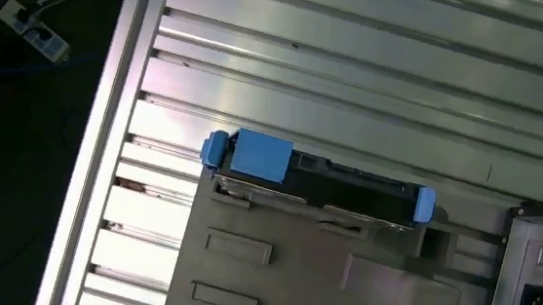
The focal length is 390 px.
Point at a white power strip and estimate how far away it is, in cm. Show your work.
Pixel: (55, 48)
Edge pixels: (4, 6), (67, 58)
Apparent size = sqrt((67 - 4)^2 + (58 - 6)^2) = 82 px
Real size: about 24.4 cm
Distance from the camera = focal length * real size / apparent size = 390 * 24.4 / 82 = 116.0 cm
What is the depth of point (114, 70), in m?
0.343
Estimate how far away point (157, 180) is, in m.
0.342
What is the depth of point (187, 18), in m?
0.349
